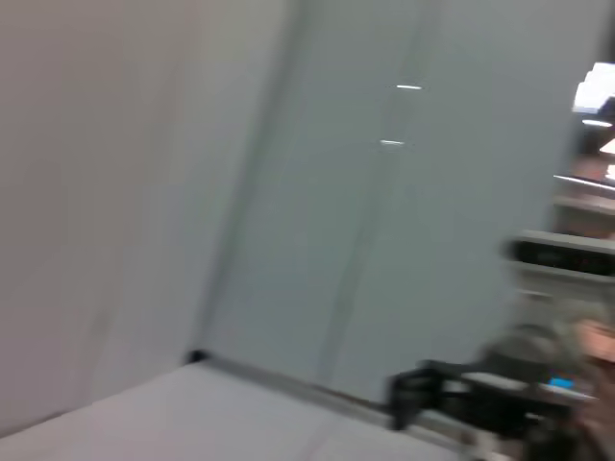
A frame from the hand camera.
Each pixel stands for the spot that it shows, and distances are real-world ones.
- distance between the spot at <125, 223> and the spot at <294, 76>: 0.6 metres
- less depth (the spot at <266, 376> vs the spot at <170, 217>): the spot at <170, 217>
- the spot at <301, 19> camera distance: 1.4 metres
